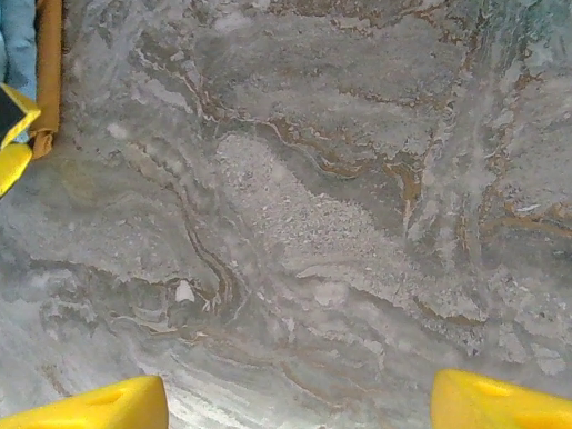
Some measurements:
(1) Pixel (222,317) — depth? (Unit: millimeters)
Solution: 325 mm.
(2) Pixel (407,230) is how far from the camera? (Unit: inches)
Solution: 10.0 in.
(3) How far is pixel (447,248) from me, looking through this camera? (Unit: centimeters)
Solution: 23.9 cm.
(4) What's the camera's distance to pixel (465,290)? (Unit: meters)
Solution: 0.231 m.
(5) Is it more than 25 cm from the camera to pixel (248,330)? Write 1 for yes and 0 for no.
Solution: 1
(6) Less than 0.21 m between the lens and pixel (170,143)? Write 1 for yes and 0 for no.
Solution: 0
